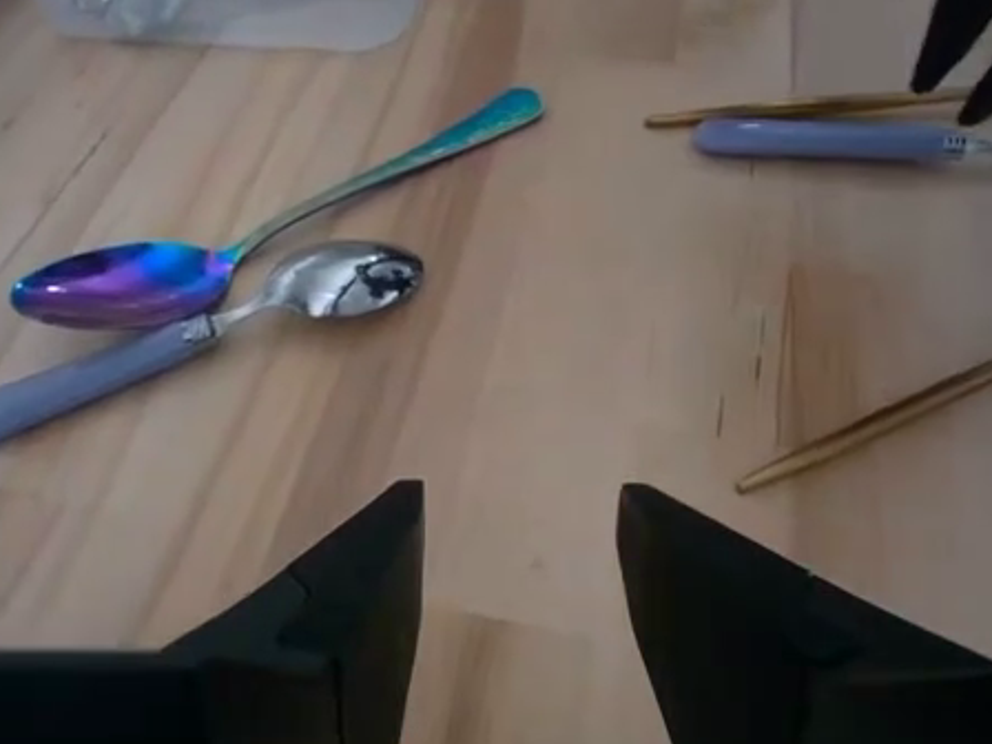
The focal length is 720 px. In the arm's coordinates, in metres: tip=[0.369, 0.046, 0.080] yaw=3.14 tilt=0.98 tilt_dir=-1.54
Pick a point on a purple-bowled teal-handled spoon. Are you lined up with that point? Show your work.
Purple-bowled teal-handled spoon: at (251, 233)
Where the gripper would land if it went straight down: (528, 675)
Error right in the picture: about -0.094 m
Error up in the picture: about 0.156 m
Picture right, in the arm's axes = (cos(yaw), sin(yaw)) = (cos(3.14), sin(3.14)) = (-1.000, 0.002)
Picture up, in the arm's axes = (-sin(yaw), cos(yaw)) = (-0.002, -1.000)
Move = error right * picture right + error up * picture up = -0.094 * (-1.000, 0.002) + 0.156 * (-0.002, -1.000) = (0.094, -0.156) m
New position = tip + move = (0.369, 0.046) + (0.094, -0.156) = (0.463, -0.110) m
Length of the move = sqrt(0.094^2 + (-0.156)^2) = 0.182 m
Lined up (within 0.02 m)? 0.182 >= 0.02, so no
